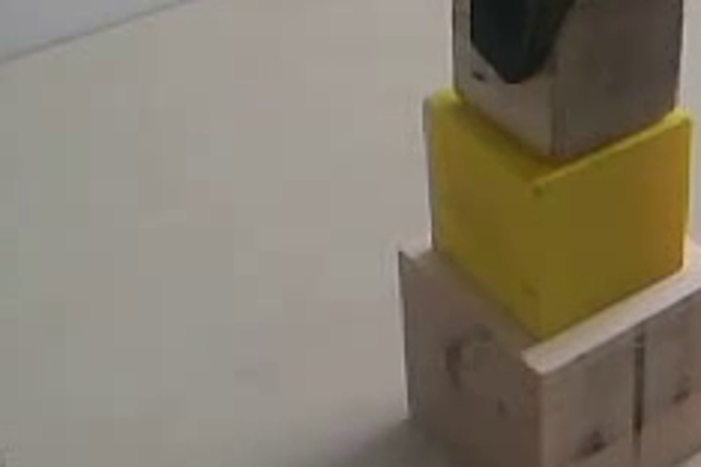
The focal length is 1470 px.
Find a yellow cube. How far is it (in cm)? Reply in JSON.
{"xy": [558, 240], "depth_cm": 43.3}
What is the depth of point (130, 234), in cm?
62.1
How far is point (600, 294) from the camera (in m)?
0.46
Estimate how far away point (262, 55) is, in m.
0.74
